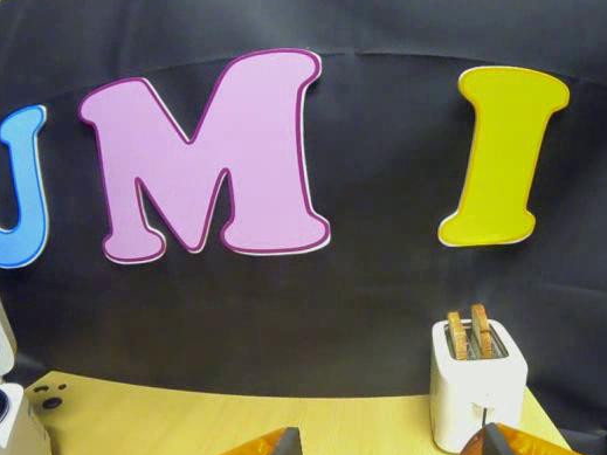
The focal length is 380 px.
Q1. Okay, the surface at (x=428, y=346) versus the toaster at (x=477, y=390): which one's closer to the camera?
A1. the toaster at (x=477, y=390)

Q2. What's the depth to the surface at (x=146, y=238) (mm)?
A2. 529 mm

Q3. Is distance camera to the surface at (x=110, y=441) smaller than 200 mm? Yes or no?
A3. no

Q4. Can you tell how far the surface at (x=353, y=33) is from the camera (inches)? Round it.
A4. 17 in

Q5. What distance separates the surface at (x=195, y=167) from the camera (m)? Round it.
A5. 0.49 m

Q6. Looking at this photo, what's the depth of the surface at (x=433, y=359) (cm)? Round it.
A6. 51 cm

